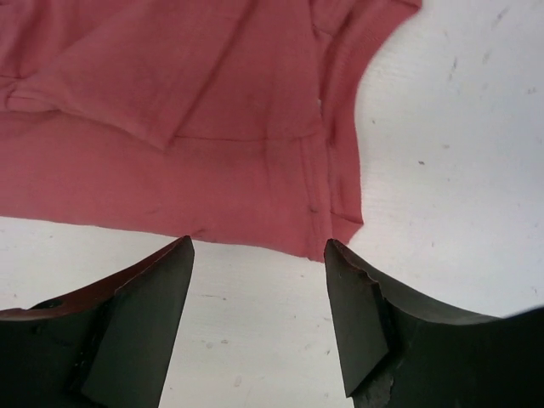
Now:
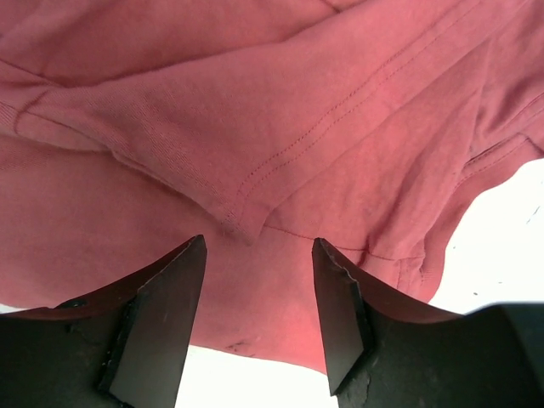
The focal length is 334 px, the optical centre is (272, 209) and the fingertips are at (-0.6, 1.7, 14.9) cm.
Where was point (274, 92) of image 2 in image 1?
[137, 40]
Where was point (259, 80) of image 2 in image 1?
[122, 35]
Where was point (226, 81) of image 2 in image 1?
[101, 44]
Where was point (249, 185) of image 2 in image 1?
[151, 111]
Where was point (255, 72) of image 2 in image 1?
[116, 31]
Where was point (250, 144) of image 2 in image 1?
[138, 82]
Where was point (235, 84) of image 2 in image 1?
[107, 44]
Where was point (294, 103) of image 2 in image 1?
[157, 43]
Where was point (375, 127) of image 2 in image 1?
[228, 39]
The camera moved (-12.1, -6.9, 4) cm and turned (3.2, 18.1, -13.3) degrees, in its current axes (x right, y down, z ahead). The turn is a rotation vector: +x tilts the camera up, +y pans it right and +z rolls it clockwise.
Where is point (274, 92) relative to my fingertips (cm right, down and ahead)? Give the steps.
Match in image 1: (137, 40)
Lens distortion: small
Corrected for the turn = (137, 40) rotated by (-3.2, -18.1, 13.3) degrees = (51, -8)
Parallax in x = 51 − 274 = -223 px
Pixels from centre = 51 − 272 = -221 px
Depth = (focal length × move right − pixels from centre × move ahead) ÷ parallax = (334 × (-12.1) − (-221) × 4) ÷ (-223) = (-4041.4 − (-884)) ÷ (-223) = -3157.4 ÷ (-223) = 14.2 cm
Right of the camera = (x − centre x) × depth ÷ focal length = (274 − 272) × 14.2 ÷ 334 = 0.1 cm
Down from the camera = (y − centre y) × depth ÷ focal length = (92 − 209) × 14.2 ÷ 334 = -5.0 cm
From the fingertips = (right, down, depth) − fingertips = (0.1, -5.0, 14.2) − (-0.6, 1.7, 14.9) = (0.7, -6.7, -0.7) cm
Is that point where the fingertips would close? no
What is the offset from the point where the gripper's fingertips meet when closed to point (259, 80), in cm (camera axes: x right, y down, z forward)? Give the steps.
Match in image 1: (122, 35)
Lens distortion: small
Corrected for the turn = (122, 35) rotated by (-3.2, -18.1, 13.3) degrees = (33, -21)
Parallax in x = 33 − 259 = -226 px
Pixels from centre = 33 − 272 = -239 px
Depth = (focal length × move right − pixels from centre × move ahead) ÷ parallax = (334 × (-12.1) − (-239) × 4) ÷ (-226) = (-4041.4 − (-956)) ÷ (-226) = -3085.4 ÷ (-226) = 13.7 cm
Right of the camera = (x − centre x) × depth ÷ focal length = (259 − 272) × 13.7 ÷ 334 = -0.5 cm
Down from the camera = (y − centre y) × depth ÷ focal length = (80 − 209) × 13.7 ÷ 334 = -5.3 cm
From the fingertips = (right, down, depth) − fingertips = (-0.5, -5.3, 13.7) − (-0.6, 1.7, 14.9) = (0.1, -7.0, -1.2) cm
Is that point where the fingertips would close? no
